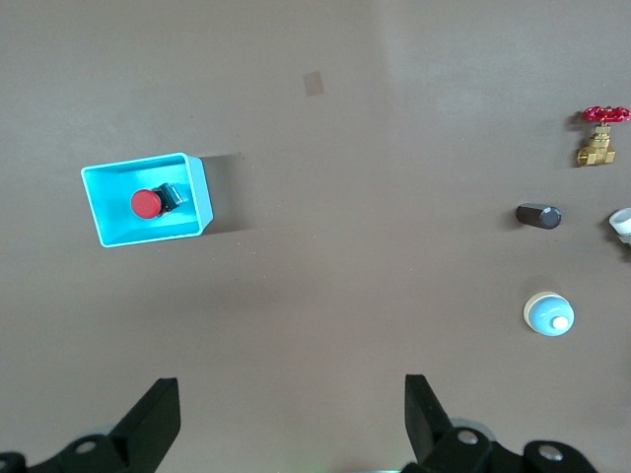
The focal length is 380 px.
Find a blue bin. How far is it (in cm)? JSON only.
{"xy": [112, 182], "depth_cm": 53.8}
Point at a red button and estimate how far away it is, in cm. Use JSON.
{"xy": [145, 201], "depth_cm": 48.9}
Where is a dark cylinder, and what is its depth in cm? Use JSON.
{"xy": [537, 216], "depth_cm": 49.2}
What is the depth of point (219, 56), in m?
0.513
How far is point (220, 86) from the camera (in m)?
0.523
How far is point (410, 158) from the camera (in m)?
0.533
